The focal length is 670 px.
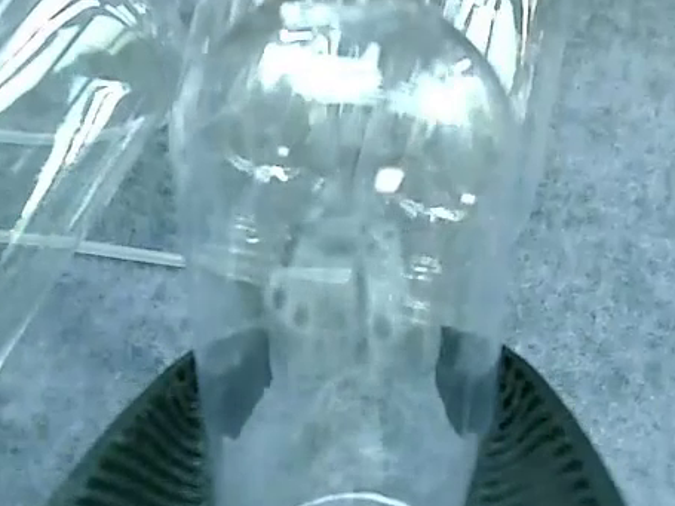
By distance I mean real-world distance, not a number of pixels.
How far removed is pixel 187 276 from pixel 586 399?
0.105 metres

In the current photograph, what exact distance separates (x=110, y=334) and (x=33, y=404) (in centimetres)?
2.3

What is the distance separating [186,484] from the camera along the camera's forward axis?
92mm

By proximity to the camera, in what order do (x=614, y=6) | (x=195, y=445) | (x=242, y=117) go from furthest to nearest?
(x=614, y=6) → (x=242, y=117) → (x=195, y=445)

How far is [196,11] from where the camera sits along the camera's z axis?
0.174 m

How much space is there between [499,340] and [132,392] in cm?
9.0

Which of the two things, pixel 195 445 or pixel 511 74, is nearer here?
pixel 195 445

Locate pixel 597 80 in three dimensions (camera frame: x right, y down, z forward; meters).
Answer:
(0.072, -0.048, 0.180)

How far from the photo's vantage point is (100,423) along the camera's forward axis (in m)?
0.165

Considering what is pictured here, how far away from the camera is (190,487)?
9.2cm

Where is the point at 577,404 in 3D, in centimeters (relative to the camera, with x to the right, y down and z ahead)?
(6.1, 3.9, 17.0)

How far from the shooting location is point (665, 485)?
16.9 cm

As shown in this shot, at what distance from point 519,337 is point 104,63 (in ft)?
0.422

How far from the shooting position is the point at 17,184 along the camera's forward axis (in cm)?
17.1

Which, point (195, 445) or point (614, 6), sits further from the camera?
point (614, 6)

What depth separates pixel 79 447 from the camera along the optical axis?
0.540 ft

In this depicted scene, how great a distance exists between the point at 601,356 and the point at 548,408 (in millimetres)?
81

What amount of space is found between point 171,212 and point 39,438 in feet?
0.199

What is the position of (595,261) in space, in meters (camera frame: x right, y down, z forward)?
(0.069, 0.002, 0.175)

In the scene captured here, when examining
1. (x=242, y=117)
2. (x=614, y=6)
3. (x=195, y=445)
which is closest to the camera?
(x=195, y=445)

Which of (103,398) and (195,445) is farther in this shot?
(103,398)

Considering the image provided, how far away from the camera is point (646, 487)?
16.9 centimetres

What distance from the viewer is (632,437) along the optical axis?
0.170m
